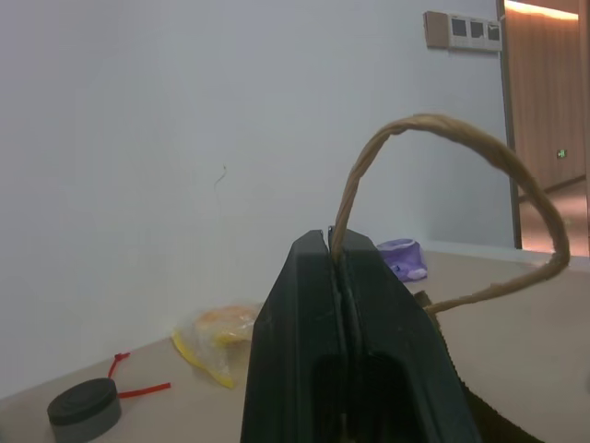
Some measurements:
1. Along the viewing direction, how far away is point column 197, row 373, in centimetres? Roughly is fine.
around 48 cm
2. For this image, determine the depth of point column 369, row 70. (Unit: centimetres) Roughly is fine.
around 82 cm
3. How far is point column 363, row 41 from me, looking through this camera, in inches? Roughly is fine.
around 32 in
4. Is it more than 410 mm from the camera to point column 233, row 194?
yes
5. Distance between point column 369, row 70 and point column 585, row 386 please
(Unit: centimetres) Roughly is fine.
around 70 cm
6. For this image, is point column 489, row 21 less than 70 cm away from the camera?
no
